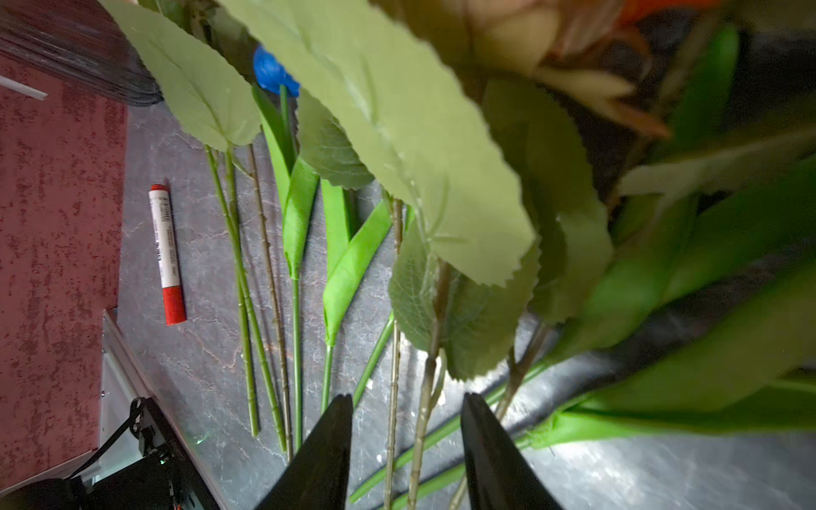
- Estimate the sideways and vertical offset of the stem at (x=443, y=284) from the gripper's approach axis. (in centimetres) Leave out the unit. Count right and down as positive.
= (1.2, -3.9)
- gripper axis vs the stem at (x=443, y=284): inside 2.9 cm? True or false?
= false
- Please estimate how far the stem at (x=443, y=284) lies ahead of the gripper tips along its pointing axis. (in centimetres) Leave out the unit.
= 1.4
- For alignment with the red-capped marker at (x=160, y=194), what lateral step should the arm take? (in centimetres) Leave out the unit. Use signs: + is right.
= -26.8
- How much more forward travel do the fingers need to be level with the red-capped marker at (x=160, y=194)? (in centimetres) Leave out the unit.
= 23.9
